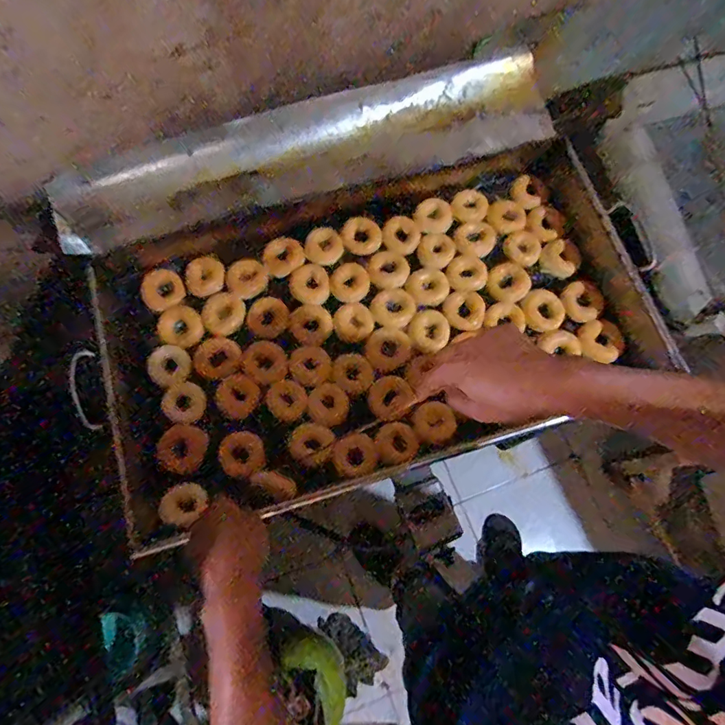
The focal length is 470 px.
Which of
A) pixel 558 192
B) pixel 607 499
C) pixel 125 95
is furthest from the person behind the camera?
pixel 558 192

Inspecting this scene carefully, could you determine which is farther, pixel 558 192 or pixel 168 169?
pixel 558 192

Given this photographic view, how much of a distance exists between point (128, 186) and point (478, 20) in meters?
0.61

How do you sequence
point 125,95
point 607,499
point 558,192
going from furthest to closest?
point 558,192
point 125,95
point 607,499

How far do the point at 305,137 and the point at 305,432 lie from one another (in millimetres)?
488

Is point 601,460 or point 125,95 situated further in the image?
point 125,95

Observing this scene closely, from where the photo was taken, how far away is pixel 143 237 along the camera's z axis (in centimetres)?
78.8

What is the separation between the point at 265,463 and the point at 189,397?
16.8 centimetres

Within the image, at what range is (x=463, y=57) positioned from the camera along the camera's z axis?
0.78 meters

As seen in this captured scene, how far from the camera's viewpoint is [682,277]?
810 mm

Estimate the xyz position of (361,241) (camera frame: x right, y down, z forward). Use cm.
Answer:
(-0.2, -22.2, 86.4)

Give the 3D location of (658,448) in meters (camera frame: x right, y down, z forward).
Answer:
(0.324, 0.094, 0.518)

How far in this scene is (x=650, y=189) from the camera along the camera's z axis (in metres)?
0.76

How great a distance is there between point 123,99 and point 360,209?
0.40 meters

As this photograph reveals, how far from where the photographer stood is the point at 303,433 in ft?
2.49

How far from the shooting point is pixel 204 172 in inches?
30.52

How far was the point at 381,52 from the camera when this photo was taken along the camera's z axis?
0.74 meters

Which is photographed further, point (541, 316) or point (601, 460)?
point (541, 316)

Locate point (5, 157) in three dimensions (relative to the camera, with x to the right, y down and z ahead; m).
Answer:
(-0.499, -0.287, 0.661)

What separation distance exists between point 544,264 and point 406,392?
0.35 metres

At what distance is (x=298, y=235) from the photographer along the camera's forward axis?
852 mm

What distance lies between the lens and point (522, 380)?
0.74 metres

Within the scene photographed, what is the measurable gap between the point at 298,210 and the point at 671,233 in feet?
2.07
